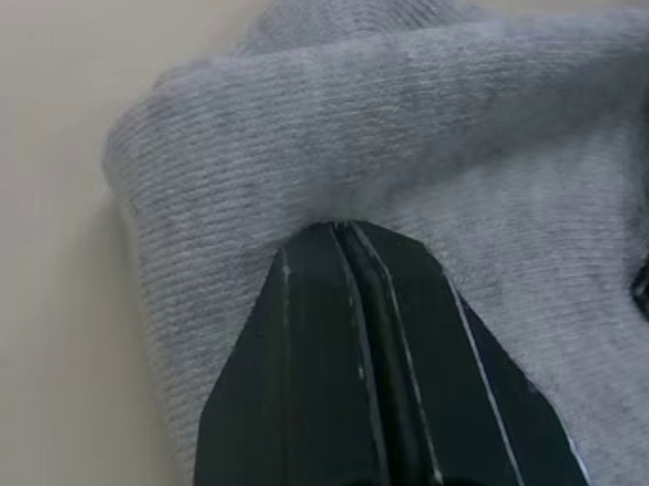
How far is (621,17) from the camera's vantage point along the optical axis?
0.115 m

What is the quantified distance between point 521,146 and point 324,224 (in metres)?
0.036

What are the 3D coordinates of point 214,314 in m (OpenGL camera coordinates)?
(-0.013, -0.008, -0.087)

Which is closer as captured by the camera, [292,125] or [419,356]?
[419,356]

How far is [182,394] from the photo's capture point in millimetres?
85

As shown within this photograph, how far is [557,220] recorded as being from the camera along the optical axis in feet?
0.358

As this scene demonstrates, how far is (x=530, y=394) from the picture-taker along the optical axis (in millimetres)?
66

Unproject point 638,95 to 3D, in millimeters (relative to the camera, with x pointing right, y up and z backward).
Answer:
(48, 23, -116)

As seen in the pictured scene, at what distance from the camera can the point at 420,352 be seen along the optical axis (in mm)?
68

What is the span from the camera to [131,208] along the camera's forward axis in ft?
0.296

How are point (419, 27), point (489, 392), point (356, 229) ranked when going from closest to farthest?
point (489, 392), point (356, 229), point (419, 27)

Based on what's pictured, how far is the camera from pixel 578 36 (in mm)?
107

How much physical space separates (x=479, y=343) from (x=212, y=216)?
0.114 ft

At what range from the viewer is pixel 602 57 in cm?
10.9

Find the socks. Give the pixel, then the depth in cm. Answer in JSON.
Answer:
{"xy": [447, 150], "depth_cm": 10.1}

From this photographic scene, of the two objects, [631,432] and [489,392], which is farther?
[631,432]

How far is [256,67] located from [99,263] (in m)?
0.034

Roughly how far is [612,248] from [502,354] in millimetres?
48
